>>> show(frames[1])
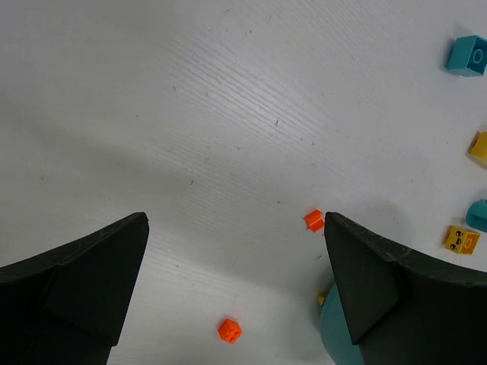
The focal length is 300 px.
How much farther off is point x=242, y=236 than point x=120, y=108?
~68 millimetres.
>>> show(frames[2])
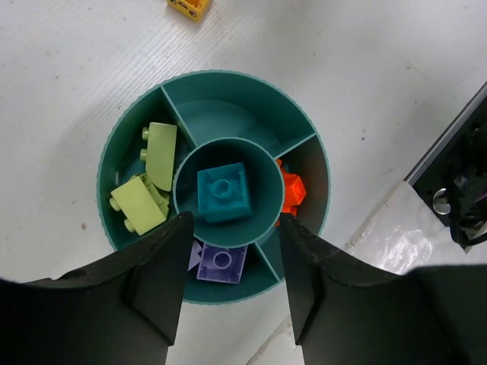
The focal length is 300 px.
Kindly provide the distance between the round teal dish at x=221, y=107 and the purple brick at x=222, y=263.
~127 millimetres.
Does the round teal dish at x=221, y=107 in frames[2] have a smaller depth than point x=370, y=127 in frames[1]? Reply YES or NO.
YES.
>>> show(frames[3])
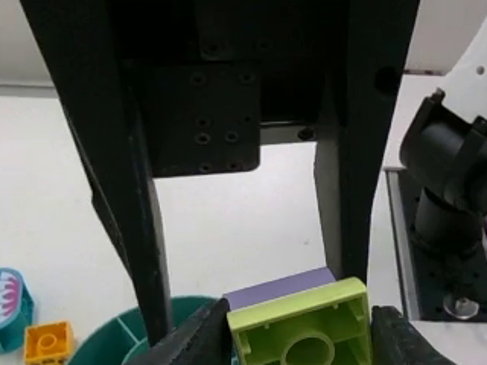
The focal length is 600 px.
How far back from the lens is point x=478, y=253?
~537 millimetres.
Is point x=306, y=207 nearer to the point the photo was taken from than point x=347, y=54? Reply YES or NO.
NO.
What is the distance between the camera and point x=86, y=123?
~162 millimetres.
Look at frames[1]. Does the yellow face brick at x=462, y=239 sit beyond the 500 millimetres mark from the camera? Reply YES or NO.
NO.
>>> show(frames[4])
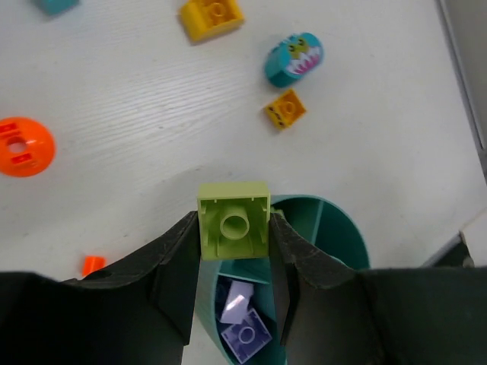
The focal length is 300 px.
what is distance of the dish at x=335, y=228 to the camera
~273 millimetres.
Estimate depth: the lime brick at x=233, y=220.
~144 millimetres.
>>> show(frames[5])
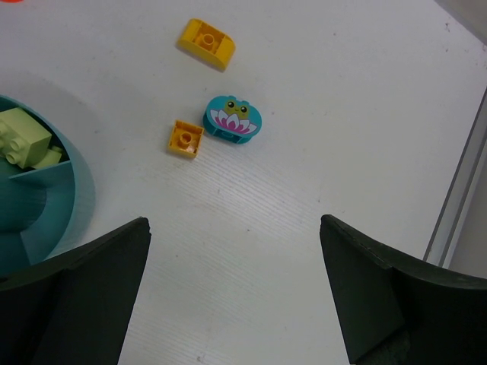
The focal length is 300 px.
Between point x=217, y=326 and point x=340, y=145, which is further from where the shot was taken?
Point x=340, y=145.
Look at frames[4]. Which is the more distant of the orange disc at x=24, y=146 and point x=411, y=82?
Point x=411, y=82.
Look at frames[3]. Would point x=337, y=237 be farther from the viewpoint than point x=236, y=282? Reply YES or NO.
NO.
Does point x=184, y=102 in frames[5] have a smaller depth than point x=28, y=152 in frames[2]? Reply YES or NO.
NO.
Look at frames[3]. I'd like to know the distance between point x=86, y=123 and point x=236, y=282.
~381 millimetres.
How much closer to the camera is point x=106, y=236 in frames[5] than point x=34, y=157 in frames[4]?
118 millimetres.
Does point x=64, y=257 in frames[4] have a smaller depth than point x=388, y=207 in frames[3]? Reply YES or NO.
YES.
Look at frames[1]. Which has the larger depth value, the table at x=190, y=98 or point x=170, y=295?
Point x=170, y=295.
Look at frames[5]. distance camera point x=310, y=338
~356 millimetres.
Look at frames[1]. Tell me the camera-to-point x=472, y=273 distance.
~72 millimetres.
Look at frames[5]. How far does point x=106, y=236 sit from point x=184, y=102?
~258 millimetres.
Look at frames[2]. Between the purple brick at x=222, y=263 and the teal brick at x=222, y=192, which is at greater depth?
The purple brick.
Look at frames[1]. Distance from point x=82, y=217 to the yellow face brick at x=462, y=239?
~434 millimetres.
